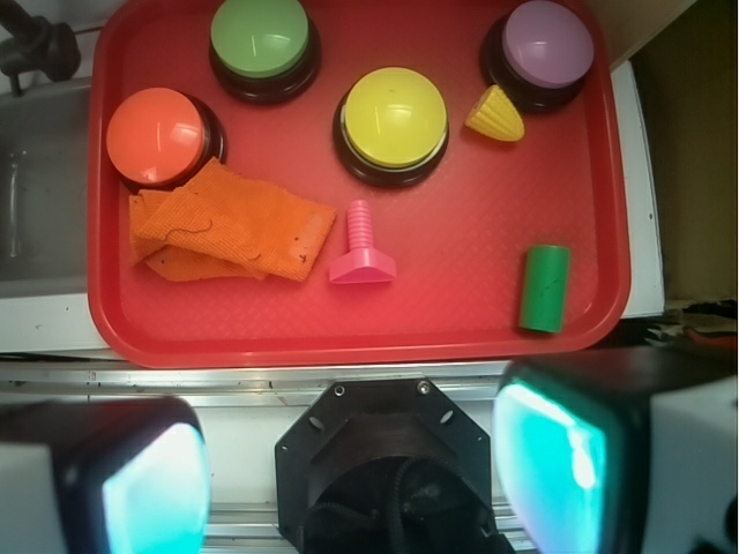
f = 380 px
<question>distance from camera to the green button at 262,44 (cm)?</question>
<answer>27.9 cm.</answer>
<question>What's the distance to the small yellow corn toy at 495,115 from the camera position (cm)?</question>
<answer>29.1 cm.</answer>
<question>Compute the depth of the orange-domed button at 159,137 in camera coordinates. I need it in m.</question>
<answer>0.274 m.</answer>
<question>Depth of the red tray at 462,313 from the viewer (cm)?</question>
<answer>30.6 cm.</answer>
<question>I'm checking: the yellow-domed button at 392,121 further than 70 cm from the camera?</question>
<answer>No.</answer>
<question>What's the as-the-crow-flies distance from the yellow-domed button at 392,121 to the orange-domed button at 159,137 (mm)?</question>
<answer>171 mm.</answer>
